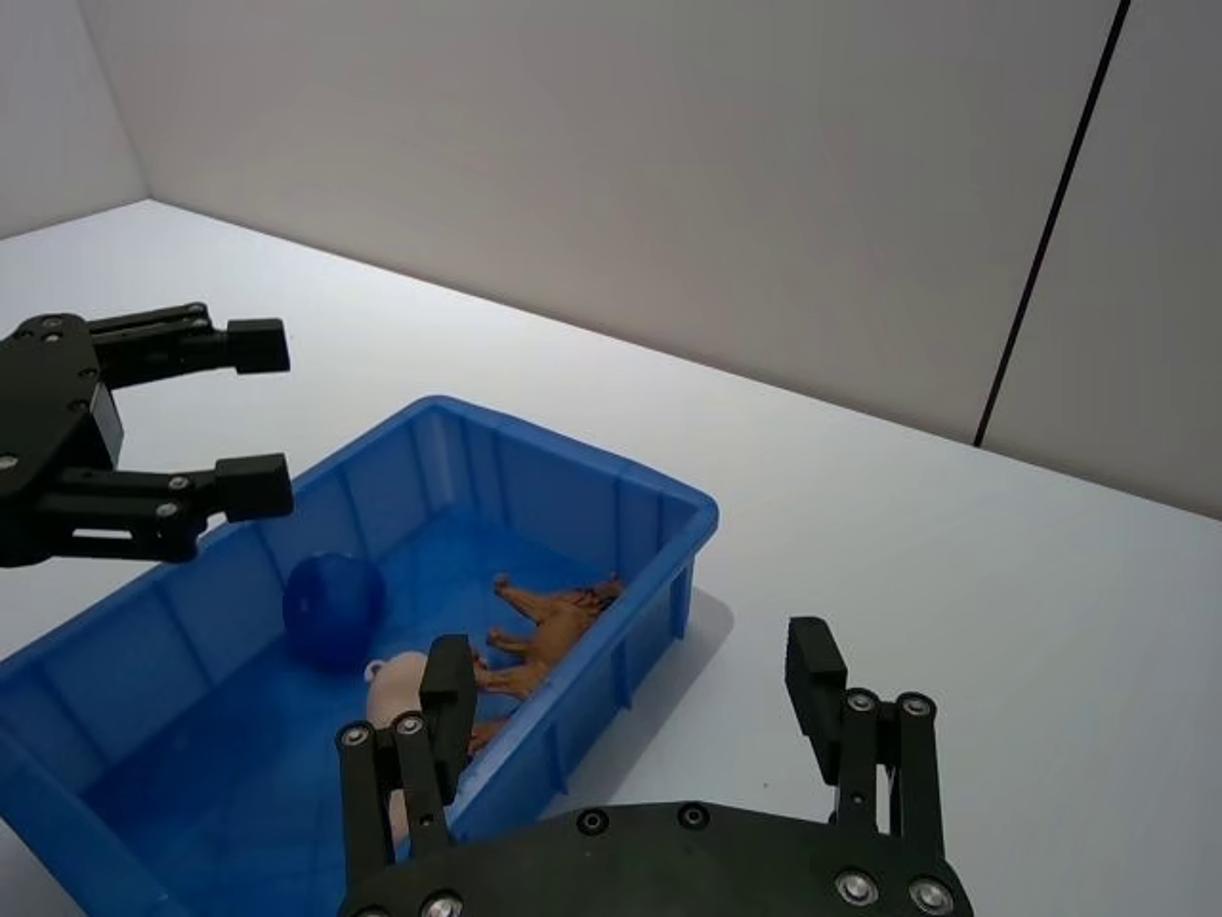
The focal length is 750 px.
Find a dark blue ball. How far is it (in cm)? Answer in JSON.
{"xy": [335, 608], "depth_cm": 33.3}
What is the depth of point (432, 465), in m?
0.414
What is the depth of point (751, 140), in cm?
47.3
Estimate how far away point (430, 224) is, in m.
0.671
